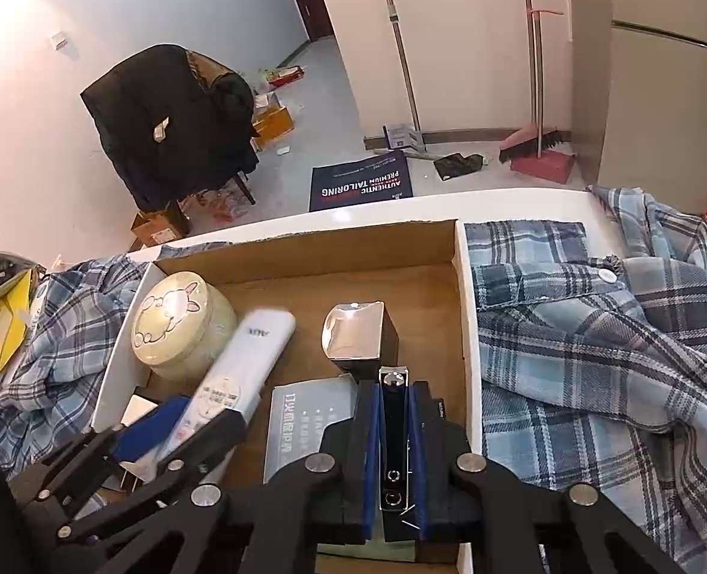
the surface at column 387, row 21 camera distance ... 45.0 inches
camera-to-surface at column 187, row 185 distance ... 53.2 inches
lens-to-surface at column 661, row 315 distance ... 6.0 inches
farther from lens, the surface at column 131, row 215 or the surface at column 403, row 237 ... the surface at column 131, row 215
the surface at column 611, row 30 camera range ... 23.9 inches
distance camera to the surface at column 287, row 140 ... 79.3 inches
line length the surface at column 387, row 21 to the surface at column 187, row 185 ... 39.9 inches
